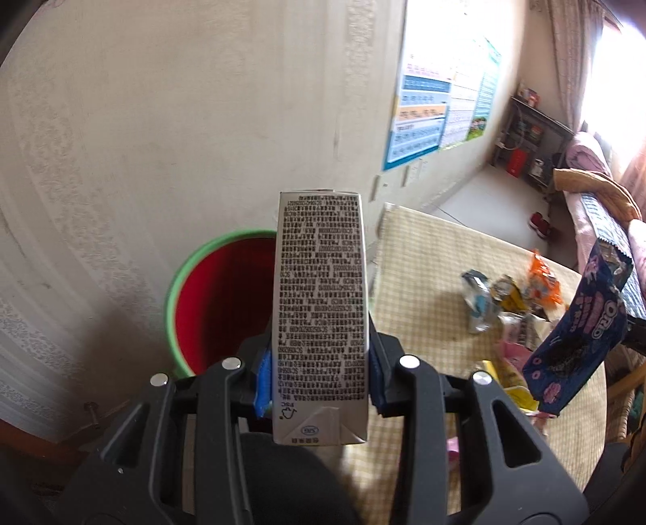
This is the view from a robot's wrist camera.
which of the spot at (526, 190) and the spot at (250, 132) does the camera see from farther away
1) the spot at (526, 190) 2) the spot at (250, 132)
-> 1)
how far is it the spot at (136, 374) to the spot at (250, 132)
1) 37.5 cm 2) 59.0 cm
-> 2)
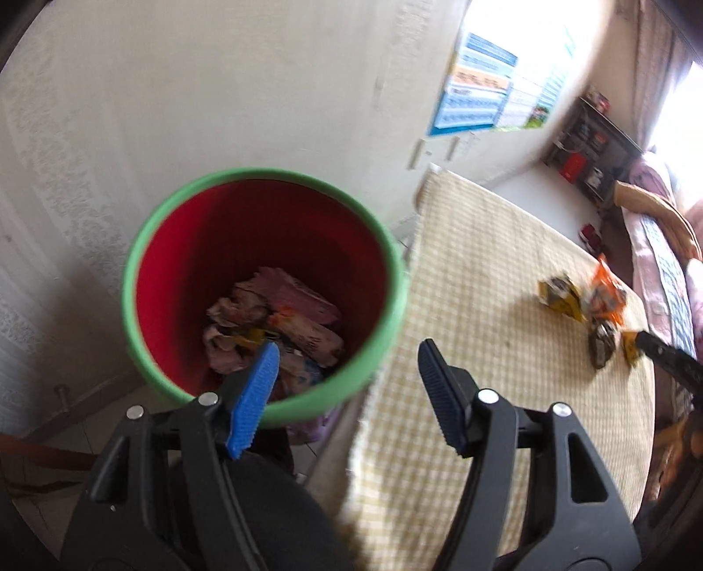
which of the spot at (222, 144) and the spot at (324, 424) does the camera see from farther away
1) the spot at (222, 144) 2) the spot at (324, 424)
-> 2)
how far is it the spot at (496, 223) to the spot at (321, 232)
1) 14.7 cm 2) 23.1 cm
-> 2)
